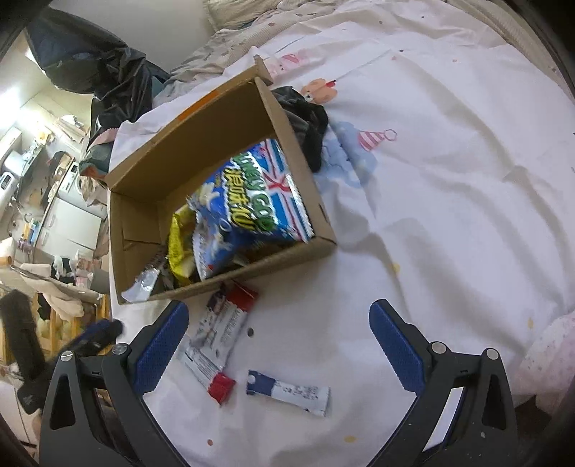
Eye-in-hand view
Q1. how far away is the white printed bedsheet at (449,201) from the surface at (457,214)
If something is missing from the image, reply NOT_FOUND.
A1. approximately 0.017 meters

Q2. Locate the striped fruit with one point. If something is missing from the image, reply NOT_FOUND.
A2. NOT_FOUND

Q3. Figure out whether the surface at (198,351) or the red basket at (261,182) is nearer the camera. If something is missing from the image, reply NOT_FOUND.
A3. NOT_FOUND

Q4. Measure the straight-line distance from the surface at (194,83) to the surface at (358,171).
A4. approximately 0.845 meters

